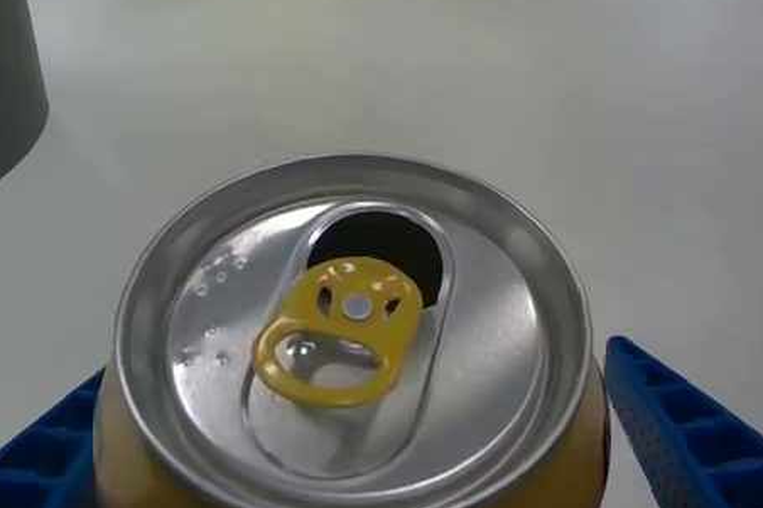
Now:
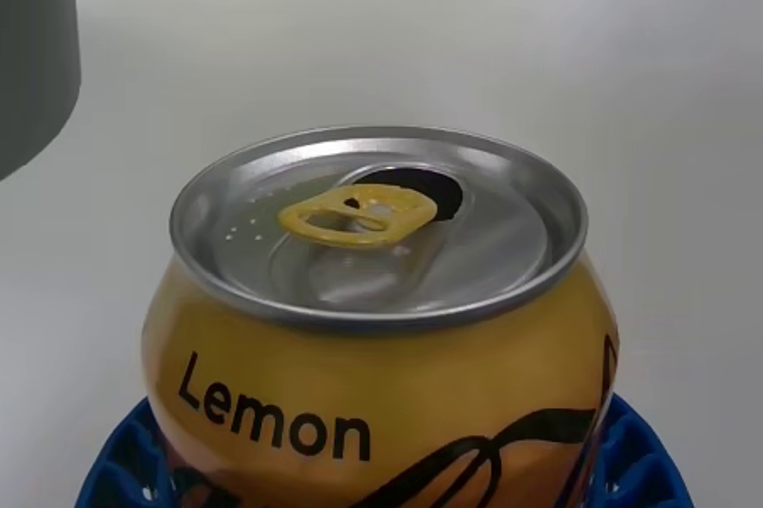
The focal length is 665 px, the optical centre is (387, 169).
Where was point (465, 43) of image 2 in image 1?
[504, 87]
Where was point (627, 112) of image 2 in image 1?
[722, 151]
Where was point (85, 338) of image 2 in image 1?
out of view
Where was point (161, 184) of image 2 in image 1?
[98, 235]
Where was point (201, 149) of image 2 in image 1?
[159, 198]
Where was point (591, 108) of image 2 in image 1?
[672, 148]
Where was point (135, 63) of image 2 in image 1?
[110, 116]
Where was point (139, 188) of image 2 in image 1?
[71, 239]
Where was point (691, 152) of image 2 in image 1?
out of view
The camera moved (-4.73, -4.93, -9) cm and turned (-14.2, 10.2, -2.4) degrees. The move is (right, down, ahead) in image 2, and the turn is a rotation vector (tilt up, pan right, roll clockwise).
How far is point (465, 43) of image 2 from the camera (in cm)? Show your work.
In image 1: (504, 87)
Lens distortion: small
With the camera's turn undone = (504, 87) rotated by (14.2, -10.2, 2.4) degrees = (394, -84)
Parallax in y = -84 - 43 = -127 px
Pixels from centre = -84 - 169 = -253 px
Depth = (focal length * move down - pixels from centre * move ahead) / parallax = (665 * (-4.93) - (-253) * (-9)) / (-127) = (-3278.45 - 2277) / (-127) = -5555.45 / (-127) = 43.7 cm
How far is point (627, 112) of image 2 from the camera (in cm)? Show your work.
In image 1: (722, 151)
Lens distortion: small
With the camera's turn undone = (722, 151) rotated by (14.2, -10.2, 2.4) degrees = (596, 0)
Parallax in y = 0 - 112 = -112 px
Pixels from centre = 0 - 169 = -169 px
Depth = (focal length * move down - pixels from centre * move ahead) / parallax = (665 * (-4.93) - (-169) * (-9)) / (-112) = (-3278.45 - 1521) / (-112) = -4799.45 / (-112) = 42.9 cm
